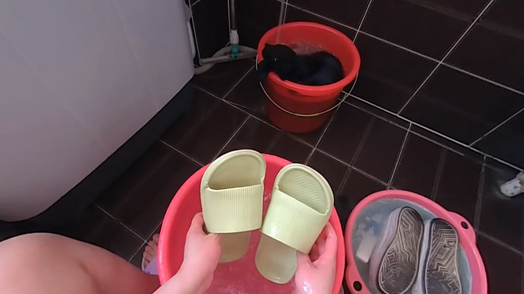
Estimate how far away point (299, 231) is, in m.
0.406
